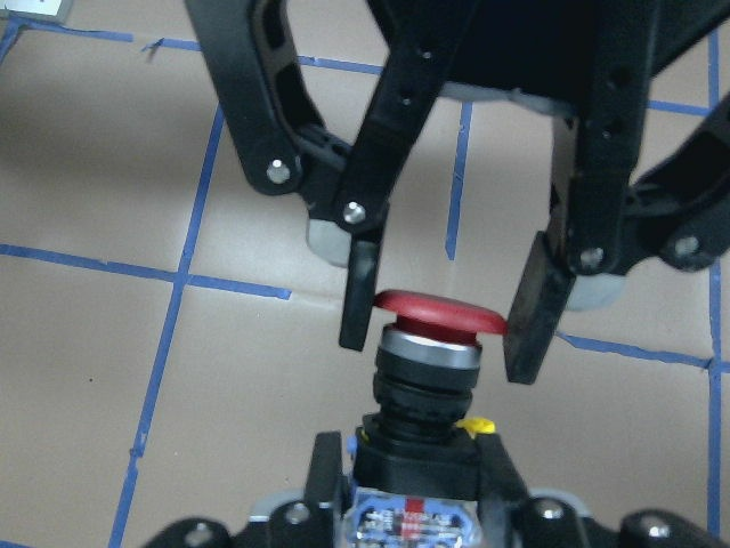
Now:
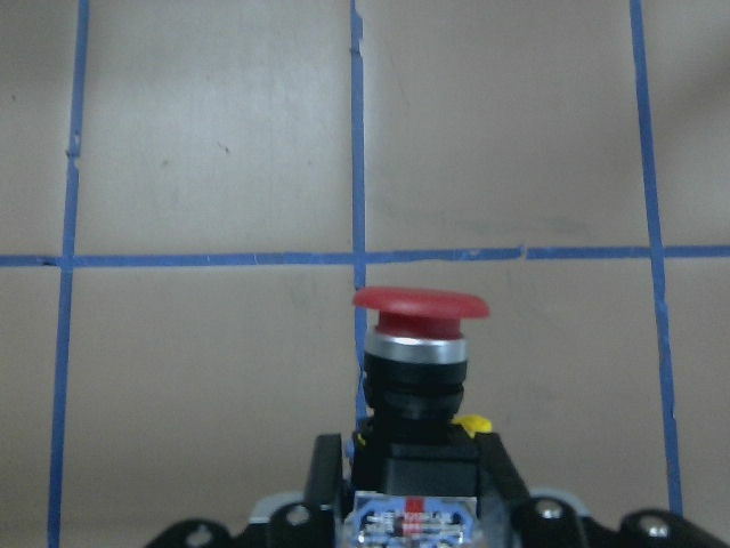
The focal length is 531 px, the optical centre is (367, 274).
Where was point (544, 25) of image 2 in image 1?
[622, 403]
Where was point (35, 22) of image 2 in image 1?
[127, 306]
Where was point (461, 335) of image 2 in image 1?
moved
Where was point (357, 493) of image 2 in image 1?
moved
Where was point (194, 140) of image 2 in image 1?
[257, 462]
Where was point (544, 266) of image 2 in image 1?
out of view
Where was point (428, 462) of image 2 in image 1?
moved
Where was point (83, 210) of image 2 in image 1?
[135, 517]
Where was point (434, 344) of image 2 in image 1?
moved
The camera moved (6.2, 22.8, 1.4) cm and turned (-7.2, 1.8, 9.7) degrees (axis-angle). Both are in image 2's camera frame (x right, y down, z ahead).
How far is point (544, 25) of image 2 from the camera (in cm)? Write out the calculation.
In image 1: (622, 403)
Lens distortion: small
Without the rotation = (622, 403) rotated by (7.2, -1.8, -9.7) degrees = (610, 291)
Parallax in y = 291 - 25 = 266 px
Pixels from centre = 291 - 274 = 17 px
Depth = (focal length · move down - pixels from centre · move ahead) / parallax = (531 · 22.8 - 17 · 1.4) / 266 = (12106.8 - 23.8) / 266 = 12083 / 266 = 45.4 cm
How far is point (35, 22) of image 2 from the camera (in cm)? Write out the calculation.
In image 1: (127, 306)
Lens distortion: small
Without the rotation = (127, 306) rotated by (7.2, -1.8, -9.7) degrees = (111, 281)
Parallax in y = 281 - 22 = 259 px
Pixels from centre = 281 - 274 = 7 px
Depth = (focal length · move down - pixels from centre · move ahead) / parallax = (531 · 22.8 - 7 · 1.4) / 259 = (12106.8 - 9.8) / 259 = 12097 / 259 = 46.7 cm
